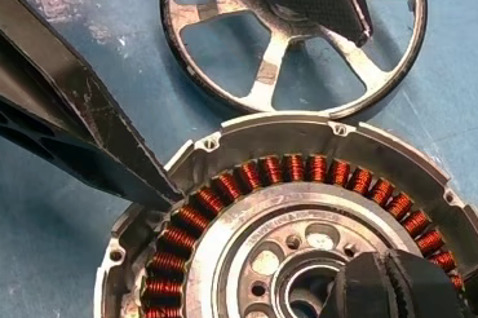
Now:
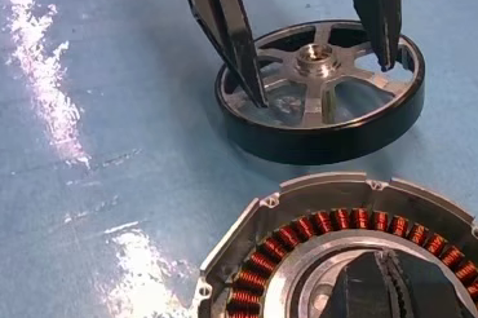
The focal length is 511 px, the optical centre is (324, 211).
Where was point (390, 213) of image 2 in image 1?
[353, 164]
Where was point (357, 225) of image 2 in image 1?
[312, 177]
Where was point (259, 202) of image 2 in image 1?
[193, 144]
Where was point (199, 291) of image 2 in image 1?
[110, 255]
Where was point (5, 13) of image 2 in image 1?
out of view
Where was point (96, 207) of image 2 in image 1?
hidden
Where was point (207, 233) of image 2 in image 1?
hidden
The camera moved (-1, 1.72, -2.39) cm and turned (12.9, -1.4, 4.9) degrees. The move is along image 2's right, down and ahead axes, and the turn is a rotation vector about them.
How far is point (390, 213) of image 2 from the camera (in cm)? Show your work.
Same point in image 1: (353, 164)
Lens distortion: small
Without the rotation = (353, 164) rotated by (-12.9, 1.4, -4.9) degrees = (367, 277)
Parallax in y = 277 - 213 = 64 px
Pixels from centre = 277 - 211 = 66 px
Depth = (focal length × move down - pixels from centre × move ahead) / parallax = (511 × 1.72 - 66 × (-2.39)) / 64 = (878.92 - (-157.74)) / 64 = 1036.66 / 64 = 16.2 cm
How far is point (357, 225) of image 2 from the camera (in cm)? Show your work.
Same point in image 1: (312, 177)
Lens distortion: small
Without the rotation = (312, 177) rotated by (-12.9, 1.4, -4.9) degrees = (327, 293)
Parallax in y = 293 - 225 = 68 px
Pixels from centre = 293 - 211 = 82 px
Depth = (focal length × move down - pixels from centre × move ahead) / parallax = (511 × 1.72 - 82 × (-2.39)) / 68 = (878.92 - (-195.98)) / 68 = 1074.9 / 68 = 15.8 cm
